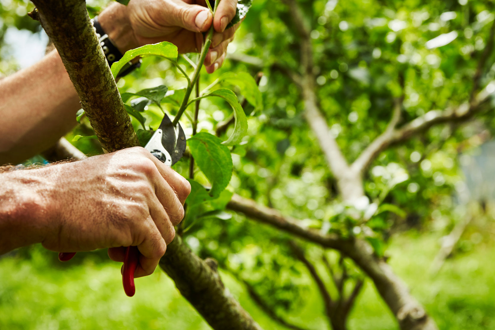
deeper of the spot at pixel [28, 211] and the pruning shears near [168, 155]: The pruning shears near [168, 155]
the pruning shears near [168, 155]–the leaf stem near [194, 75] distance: 8.6 cm
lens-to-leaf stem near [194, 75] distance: 47.6 cm
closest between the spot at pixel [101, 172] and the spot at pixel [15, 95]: The spot at pixel [101, 172]
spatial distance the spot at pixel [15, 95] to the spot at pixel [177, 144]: 31.7 cm
